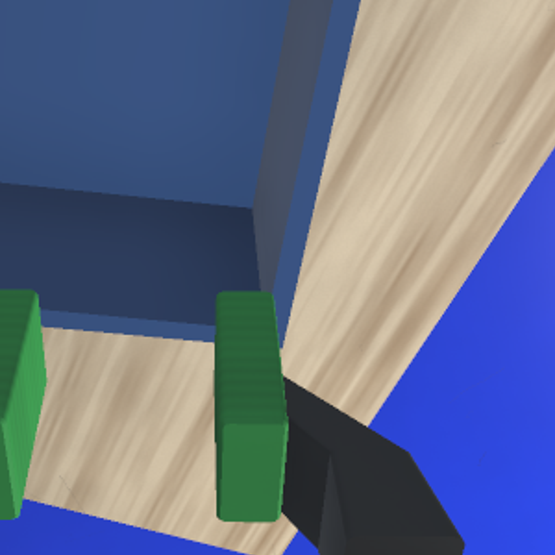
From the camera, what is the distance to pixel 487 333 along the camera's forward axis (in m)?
0.372

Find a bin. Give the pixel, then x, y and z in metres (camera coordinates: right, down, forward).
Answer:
[24, 28], at (-0.080, -0.079, 0.275)

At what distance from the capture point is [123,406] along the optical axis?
1.249 feet

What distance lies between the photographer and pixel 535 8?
11.38 inches

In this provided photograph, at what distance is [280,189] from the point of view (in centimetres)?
26.3

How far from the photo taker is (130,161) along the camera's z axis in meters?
0.307

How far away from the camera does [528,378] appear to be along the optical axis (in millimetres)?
388

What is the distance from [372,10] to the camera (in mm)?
285

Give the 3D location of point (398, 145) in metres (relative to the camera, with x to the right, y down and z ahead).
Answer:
(0.042, -0.046, 0.315)

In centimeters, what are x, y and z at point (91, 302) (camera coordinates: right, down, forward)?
(-5.5, 0.7, 26.5)

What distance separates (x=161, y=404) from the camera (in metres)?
0.381
